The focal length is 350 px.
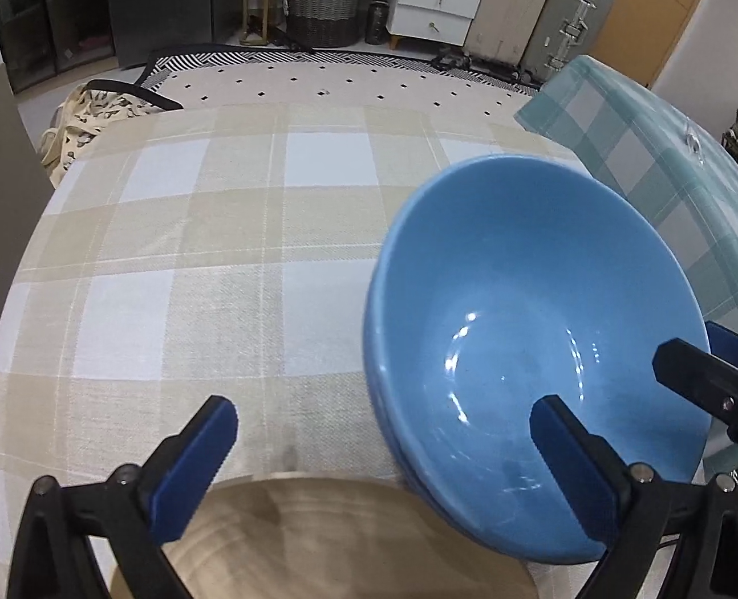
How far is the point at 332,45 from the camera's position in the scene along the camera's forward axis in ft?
3.936

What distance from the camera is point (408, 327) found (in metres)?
0.142

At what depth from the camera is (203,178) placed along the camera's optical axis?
25.4 cm

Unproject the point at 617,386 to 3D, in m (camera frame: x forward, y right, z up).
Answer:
(0.154, 0.137, -0.049)

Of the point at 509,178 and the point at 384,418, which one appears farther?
the point at 509,178

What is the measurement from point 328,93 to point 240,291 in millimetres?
1010

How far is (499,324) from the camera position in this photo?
7.06 inches

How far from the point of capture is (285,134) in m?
0.293

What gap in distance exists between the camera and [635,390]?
0.144 metres

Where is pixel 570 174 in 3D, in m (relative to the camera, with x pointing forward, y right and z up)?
(0.143, 0.098, 0.062)

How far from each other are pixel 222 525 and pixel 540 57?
1880 millimetres

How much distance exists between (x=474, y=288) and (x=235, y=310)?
0.140 m

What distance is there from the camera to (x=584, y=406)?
16.3cm

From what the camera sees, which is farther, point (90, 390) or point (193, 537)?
point (90, 390)

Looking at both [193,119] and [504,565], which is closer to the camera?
[504,565]

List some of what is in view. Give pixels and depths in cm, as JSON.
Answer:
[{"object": "beige checked tablecloth", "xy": [187, 258], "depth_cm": 21.5}, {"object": "beige plate", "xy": [331, 561], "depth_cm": 13.2}]

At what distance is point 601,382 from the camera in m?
0.162

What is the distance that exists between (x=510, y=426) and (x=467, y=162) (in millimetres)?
127
